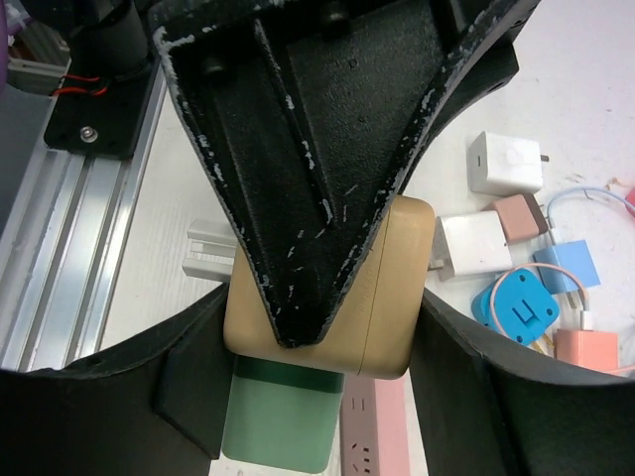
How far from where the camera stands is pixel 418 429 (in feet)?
0.988

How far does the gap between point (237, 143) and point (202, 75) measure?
0.052 feet

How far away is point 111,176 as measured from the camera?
32.8cm

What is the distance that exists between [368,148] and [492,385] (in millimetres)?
53

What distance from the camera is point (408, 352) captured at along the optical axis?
11.3cm

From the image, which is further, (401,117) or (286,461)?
(286,461)

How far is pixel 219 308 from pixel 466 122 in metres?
0.367

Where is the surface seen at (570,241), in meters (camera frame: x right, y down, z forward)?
(0.238, -0.003, 0.376)

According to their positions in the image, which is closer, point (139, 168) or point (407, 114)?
point (407, 114)

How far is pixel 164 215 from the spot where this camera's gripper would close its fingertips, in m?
0.226

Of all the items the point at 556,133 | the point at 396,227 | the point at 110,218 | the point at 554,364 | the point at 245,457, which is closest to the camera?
the point at 554,364

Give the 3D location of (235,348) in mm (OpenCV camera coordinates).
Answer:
(-26, 31, 114)

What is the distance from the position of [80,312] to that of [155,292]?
0.054m

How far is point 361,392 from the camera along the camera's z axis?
274 millimetres

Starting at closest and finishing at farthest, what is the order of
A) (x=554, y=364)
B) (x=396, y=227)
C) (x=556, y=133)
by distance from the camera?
(x=554, y=364) < (x=396, y=227) < (x=556, y=133)

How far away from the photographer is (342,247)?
0.092 metres

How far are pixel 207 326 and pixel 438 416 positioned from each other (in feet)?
0.214

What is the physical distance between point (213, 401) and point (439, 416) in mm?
62

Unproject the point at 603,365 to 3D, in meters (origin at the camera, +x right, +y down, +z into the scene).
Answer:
(0.223, 0.097, 0.308)

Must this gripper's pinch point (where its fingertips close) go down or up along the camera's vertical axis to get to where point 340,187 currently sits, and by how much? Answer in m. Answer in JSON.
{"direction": "up", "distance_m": 0.031}

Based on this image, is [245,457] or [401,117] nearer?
[401,117]

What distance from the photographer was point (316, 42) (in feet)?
0.268

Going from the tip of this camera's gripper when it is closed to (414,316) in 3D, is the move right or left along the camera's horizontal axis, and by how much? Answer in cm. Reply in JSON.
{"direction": "right", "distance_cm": 2.7}

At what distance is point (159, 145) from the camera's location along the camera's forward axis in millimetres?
346

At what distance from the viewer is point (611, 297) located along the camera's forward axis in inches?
14.25

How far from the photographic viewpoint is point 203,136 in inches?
3.36

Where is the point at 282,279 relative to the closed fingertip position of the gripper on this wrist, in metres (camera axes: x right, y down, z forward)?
(-0.009, -0.009, -0.054)
